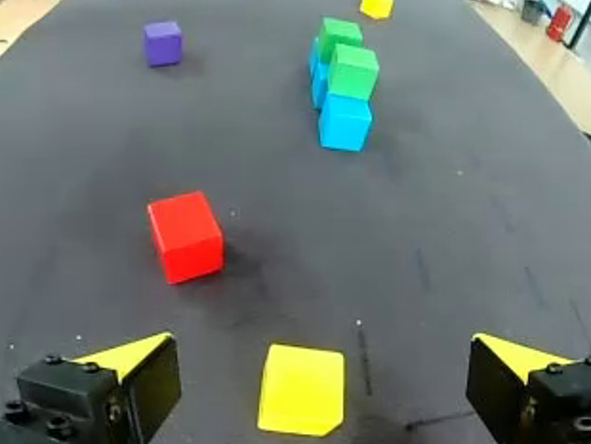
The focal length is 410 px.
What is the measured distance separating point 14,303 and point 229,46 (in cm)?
30.1

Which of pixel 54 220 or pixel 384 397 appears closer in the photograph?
pixel 384 397

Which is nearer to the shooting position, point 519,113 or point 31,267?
point 31,267

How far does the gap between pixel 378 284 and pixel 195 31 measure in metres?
0.323

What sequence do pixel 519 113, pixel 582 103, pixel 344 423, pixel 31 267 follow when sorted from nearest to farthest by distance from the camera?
pixel 344 423, pixel 31 267, pixel 519 113, pixel 582 103

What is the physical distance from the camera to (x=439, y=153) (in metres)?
0.308

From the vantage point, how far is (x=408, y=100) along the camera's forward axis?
0.355 metres

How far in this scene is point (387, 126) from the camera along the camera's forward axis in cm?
31.8

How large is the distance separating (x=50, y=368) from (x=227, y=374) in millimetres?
112

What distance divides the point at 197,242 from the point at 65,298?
0.079 meters

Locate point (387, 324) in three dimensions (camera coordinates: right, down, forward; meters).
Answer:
(0.047, 0.054, 0.201)

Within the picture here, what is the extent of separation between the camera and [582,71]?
2993mm

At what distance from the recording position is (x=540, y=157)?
33.8 cm

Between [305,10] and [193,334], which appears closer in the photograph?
[193,334]

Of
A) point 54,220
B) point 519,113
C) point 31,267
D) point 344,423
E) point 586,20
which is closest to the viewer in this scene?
point 344,423

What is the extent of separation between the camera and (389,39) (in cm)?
45.1

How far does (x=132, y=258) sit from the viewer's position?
0.664 feet

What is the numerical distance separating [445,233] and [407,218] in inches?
1.09

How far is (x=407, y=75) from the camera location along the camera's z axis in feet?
1.281

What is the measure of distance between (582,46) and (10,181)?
477.1 centimetres

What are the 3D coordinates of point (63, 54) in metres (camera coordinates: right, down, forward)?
(-0.230, -0.157, 0.320)

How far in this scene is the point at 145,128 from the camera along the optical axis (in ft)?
0.886

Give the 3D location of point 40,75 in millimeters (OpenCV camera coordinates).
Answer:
(-235, -127, 295)
